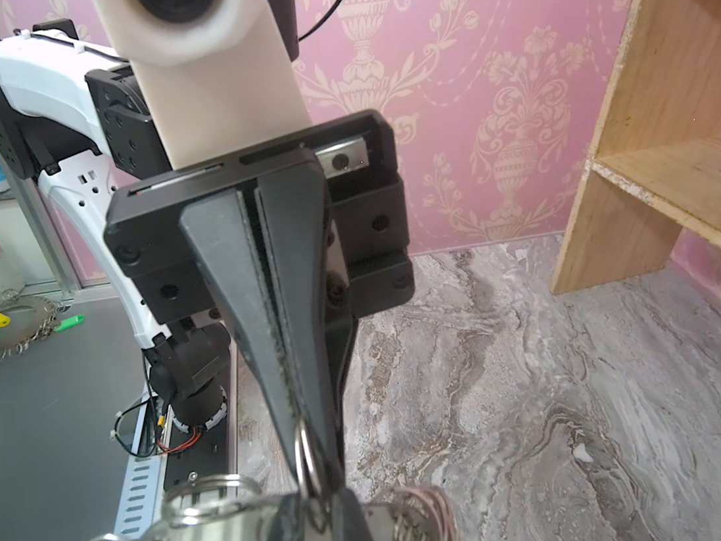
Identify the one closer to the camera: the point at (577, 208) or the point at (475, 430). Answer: The point at (475, 430)
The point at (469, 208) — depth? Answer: Approx. 86.5 centimeters
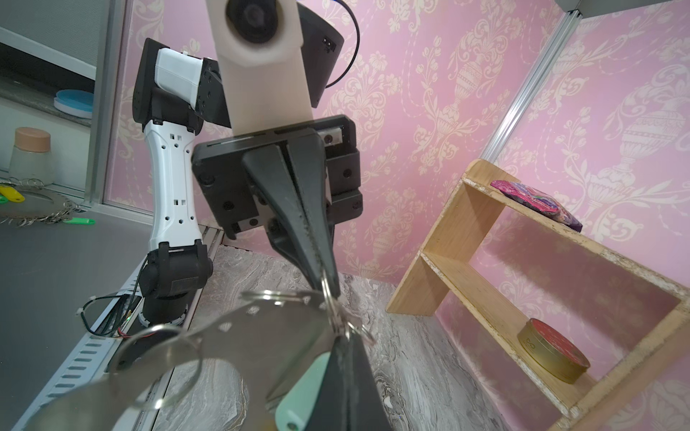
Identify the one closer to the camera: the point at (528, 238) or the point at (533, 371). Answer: The point at (533, 371)
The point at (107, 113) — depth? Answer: Approx. 53.7 centimeters
